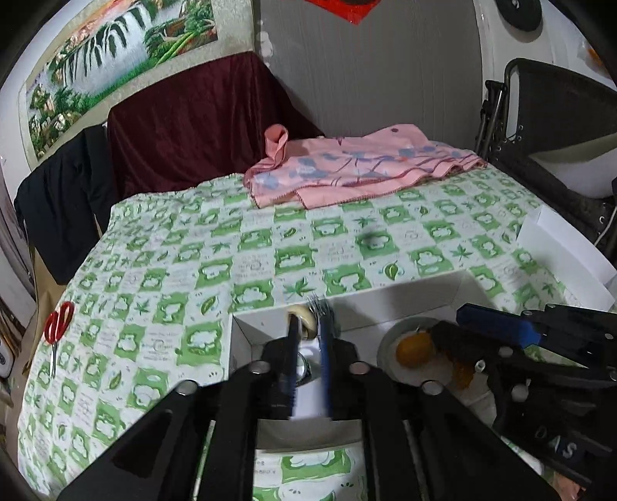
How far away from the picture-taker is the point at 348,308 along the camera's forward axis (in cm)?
16.3

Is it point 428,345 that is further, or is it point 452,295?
point 452,295

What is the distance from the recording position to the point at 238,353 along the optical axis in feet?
0.474

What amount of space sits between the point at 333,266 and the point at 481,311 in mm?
153

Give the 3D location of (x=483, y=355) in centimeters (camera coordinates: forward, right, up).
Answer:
(7.8, 7.6, -4.1)

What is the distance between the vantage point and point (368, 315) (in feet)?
0.559

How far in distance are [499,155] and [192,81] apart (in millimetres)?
829

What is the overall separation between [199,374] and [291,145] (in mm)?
561

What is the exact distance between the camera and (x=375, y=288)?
0.512 ft

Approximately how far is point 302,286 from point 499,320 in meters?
0.172

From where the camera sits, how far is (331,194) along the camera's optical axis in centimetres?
32.9

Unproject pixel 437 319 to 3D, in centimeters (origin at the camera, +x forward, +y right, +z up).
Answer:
(17.4, 10.7, -4.7)

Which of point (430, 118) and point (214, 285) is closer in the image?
point (214, 285)

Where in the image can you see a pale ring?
(306,314)

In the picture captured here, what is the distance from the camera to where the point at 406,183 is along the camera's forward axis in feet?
1.158

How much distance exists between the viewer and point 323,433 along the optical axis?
12.4cm

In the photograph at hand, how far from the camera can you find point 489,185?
14.02 inches

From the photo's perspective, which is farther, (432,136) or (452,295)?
(432,136)
